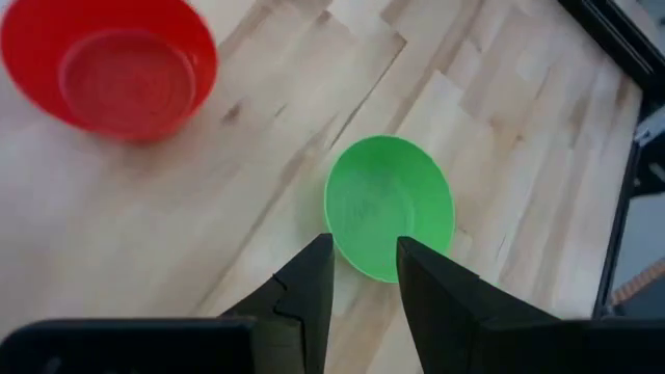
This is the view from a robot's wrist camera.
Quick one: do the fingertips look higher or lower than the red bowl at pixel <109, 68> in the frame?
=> Lower.
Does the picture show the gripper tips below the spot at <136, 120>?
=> Yes.
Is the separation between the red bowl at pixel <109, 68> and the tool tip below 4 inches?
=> No.
